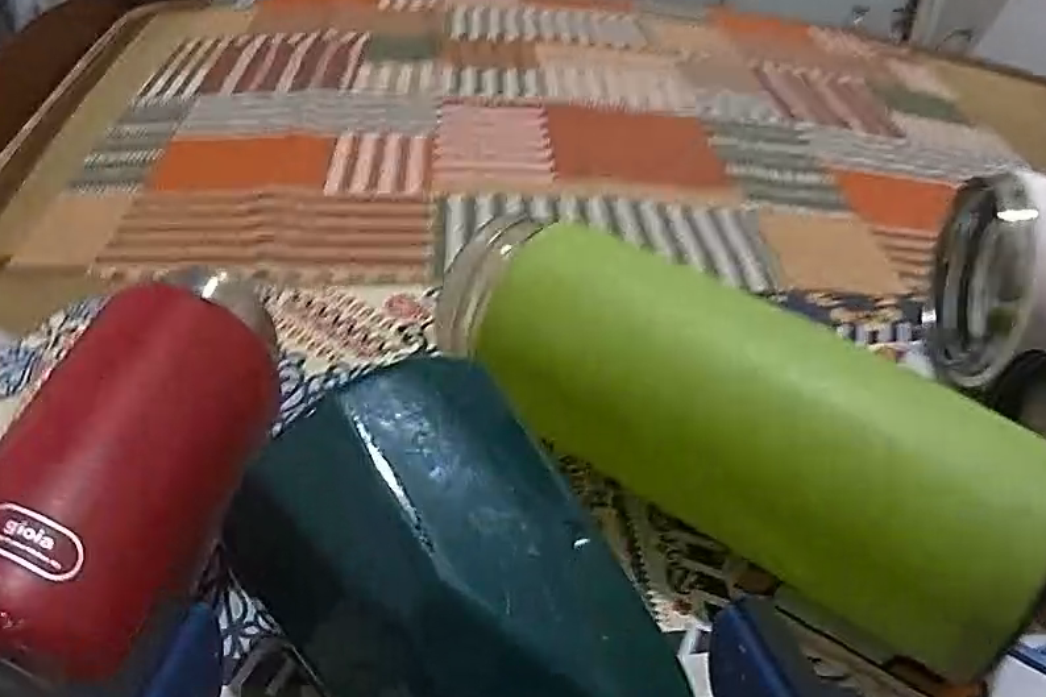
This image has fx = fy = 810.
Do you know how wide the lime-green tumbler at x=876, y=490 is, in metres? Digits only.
0.059
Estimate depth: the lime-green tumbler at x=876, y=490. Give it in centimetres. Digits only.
16.2
